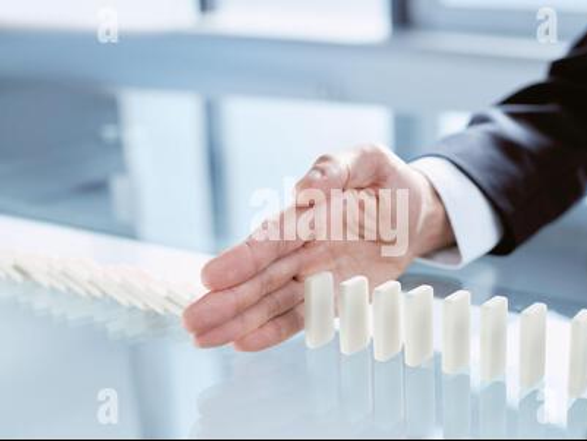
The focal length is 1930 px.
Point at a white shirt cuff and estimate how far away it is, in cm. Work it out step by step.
Pixel: (461, 213)
Edge pixels: (438, 157), (477, 257)
Apparent span = √((477 - 438)² + (257 - 157)²) = 107 px
True span ≈ 7.6 cm
Depth = focal length · true span / apparent span = 1930 · 7.6 / 107 = 137.1 cm
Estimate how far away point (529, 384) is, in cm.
108.8
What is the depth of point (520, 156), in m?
1.420
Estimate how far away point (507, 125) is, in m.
1.452
